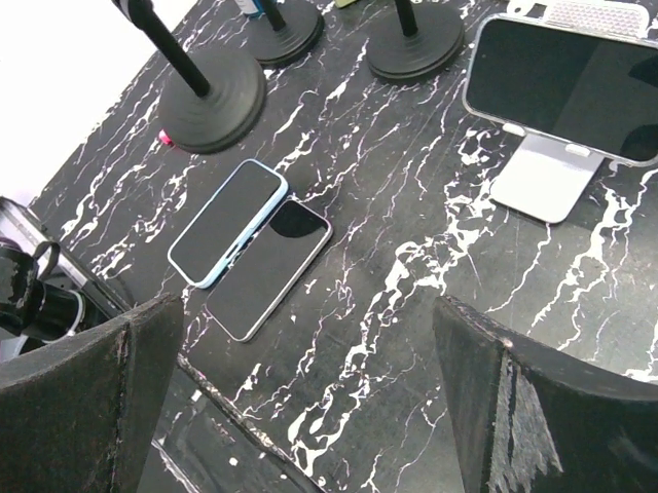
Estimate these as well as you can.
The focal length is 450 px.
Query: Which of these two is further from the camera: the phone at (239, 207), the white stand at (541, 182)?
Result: The phone
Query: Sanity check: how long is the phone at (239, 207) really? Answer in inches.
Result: 6 inches
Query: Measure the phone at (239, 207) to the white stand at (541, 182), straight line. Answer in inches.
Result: 12 inches
